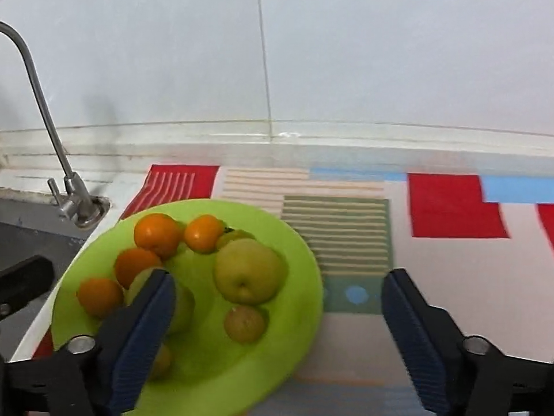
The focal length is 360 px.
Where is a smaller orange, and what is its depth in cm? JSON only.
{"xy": [201, 236], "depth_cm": 29.3}
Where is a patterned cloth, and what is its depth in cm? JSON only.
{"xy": [547, 267], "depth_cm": 25.3}
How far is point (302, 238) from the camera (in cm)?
29.5
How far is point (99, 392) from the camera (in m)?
0.061
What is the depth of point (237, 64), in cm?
35.3
